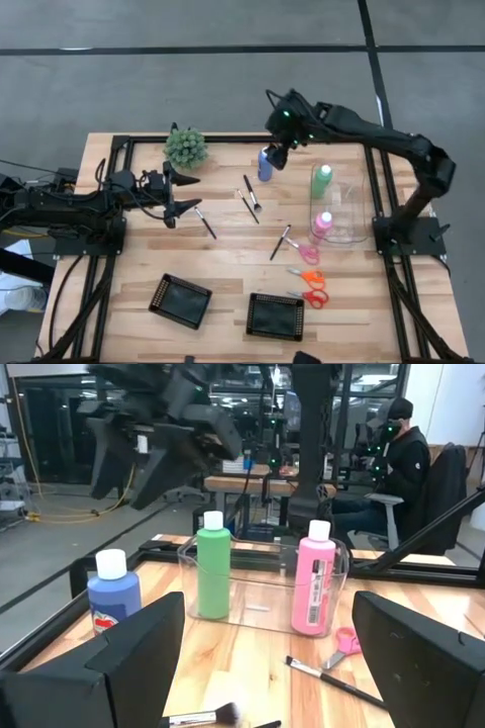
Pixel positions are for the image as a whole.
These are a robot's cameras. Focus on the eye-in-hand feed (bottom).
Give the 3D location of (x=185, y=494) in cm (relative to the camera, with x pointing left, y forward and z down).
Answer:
(83.4, 479.8, -74.4)

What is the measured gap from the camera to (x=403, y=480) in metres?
1.867

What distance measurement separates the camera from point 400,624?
0.265 feet

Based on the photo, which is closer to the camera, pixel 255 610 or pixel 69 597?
pixel 255 610

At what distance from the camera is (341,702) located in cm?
36.2

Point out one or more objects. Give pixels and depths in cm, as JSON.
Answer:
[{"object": "person", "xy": [404, 450], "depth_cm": 180.1}, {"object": "blue bottle", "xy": [113, 595], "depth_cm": 31.1}]

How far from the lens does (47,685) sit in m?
0.041

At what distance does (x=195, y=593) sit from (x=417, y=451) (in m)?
1.741

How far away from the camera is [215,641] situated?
0.462 meters

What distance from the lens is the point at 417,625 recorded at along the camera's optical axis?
0.078m

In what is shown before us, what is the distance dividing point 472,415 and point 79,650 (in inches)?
197.34

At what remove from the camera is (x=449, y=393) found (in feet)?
12.751

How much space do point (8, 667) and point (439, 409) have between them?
480.8 centimetres

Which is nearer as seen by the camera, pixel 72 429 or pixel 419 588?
pixel 419 588

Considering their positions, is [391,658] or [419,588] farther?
[419,588]

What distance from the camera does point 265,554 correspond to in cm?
71.5

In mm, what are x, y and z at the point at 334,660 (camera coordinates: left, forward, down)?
(-120, 427, 150)

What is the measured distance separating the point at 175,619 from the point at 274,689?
0.325m
